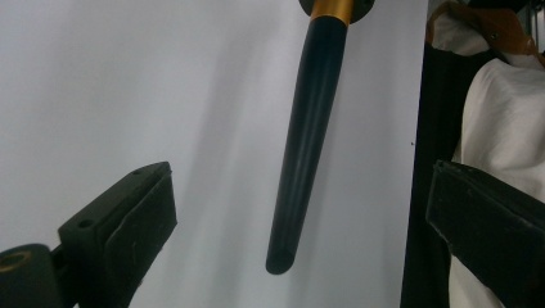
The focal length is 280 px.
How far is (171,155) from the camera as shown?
6.80 inches

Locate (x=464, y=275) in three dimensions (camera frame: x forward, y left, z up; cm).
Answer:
(25.1, -17.4, -11.0)

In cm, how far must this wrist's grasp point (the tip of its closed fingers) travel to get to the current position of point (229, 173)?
7.1

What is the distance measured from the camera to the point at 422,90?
0.973ft

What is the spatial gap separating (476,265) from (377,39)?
0.18 metres

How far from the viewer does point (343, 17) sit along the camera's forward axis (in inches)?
4.53

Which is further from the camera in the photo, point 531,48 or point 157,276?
point 531,48

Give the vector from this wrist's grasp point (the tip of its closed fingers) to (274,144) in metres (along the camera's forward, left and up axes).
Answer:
(0.068, 0.009, 0.014)

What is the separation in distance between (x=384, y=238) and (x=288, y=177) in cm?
10.3

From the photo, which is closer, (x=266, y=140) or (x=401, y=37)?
(x=266, y=140)

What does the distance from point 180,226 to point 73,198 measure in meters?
0.06

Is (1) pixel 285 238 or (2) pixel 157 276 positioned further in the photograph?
(2) pixel 157 276

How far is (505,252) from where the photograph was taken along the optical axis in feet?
0.21

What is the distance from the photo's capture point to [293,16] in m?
0.21

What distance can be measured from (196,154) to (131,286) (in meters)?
0.11

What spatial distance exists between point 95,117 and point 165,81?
48mm

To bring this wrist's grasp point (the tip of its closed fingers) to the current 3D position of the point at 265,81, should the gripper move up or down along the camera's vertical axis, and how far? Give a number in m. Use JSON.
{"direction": "up", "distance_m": 0.057}

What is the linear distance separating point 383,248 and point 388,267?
0.46 inches

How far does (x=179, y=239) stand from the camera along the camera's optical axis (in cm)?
16.2

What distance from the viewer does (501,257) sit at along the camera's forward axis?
2.62 inches

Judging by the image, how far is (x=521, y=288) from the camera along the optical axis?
62 mm

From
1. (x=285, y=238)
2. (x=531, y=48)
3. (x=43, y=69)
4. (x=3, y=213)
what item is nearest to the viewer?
(x=285, y=238)

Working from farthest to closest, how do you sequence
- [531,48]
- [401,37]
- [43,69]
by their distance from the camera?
[531,48] > [401,37] > [43,69]

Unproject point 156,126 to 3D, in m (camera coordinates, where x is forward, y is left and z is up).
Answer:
(0.176, 0.074, 0.018)

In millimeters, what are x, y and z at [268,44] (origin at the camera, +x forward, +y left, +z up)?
(198, 4, 78)

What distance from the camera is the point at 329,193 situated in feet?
0.58

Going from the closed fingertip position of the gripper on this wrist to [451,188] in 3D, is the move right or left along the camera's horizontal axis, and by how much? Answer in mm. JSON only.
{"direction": "right", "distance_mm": 43}
